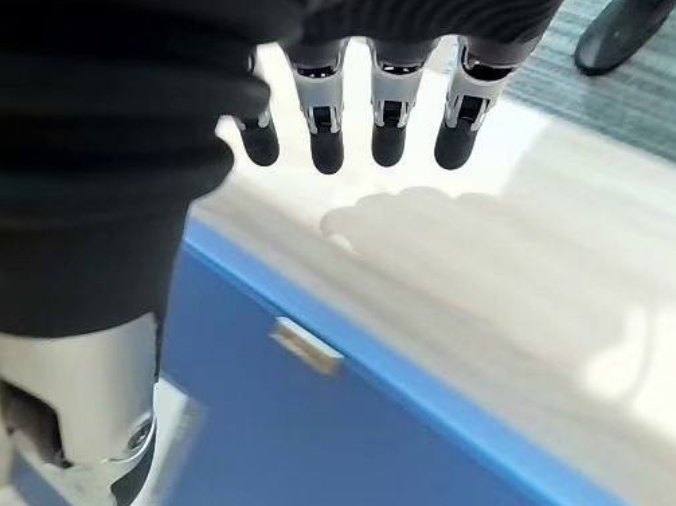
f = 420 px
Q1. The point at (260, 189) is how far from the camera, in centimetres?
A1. Looks like 27.3 centimetres.

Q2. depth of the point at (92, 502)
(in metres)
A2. The point at (92, 502) sits about 0.087 metres away.

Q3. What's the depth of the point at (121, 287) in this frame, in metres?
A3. 0.061 metres, roughly.

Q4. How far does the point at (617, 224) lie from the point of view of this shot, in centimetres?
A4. The camera is 21.6 centimetres from the point at (617, 224).

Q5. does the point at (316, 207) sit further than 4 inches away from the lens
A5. yes

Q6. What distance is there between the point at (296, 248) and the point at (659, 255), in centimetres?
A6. Somewhere around 18.3 centimetres.

